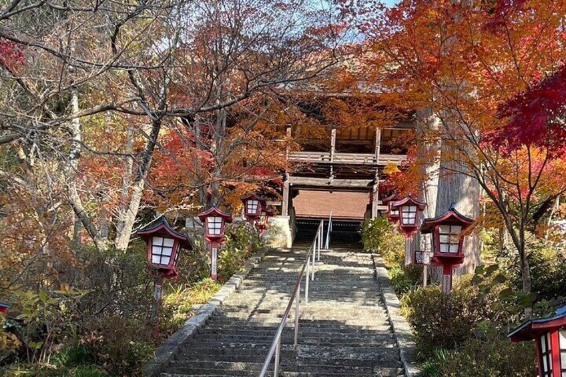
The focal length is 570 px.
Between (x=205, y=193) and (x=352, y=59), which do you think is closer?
(x=352, y=59)

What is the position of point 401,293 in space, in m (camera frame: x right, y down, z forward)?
(2.28, 2.02, 10.92)

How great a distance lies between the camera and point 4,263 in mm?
6504

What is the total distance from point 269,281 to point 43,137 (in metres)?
7.80

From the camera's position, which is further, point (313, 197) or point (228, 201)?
point (313, 197)

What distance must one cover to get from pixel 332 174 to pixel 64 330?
14725mm

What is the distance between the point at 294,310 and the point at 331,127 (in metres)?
9.33

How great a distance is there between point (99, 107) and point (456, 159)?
4.13 meters

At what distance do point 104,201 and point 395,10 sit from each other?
6179 millimetres

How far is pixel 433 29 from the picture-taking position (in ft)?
27.2

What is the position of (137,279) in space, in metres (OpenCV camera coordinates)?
(-1.79, 1.12, 6.98)

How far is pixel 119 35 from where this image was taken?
891 cm

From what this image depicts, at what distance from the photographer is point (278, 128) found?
18484 millimetres

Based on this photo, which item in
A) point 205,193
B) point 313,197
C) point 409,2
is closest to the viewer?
point 409,2

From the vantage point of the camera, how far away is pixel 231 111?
14.5m

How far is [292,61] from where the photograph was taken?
8.99 m

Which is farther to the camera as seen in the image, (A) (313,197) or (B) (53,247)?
(A) (313,197)

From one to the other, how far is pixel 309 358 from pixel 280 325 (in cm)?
218

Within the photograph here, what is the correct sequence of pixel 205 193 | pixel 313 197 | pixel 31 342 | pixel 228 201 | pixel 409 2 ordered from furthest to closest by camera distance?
1. pixel 313 197
2. pixel 228 201
3. pixel 205 193
4. pixel 409 2
5. pixel 31 342

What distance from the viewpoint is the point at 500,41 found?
6.43m

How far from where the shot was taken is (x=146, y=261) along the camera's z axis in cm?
751

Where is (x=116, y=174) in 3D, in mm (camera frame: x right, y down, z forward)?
(-3393, -286, 11562)

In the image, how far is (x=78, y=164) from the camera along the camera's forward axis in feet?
32.8
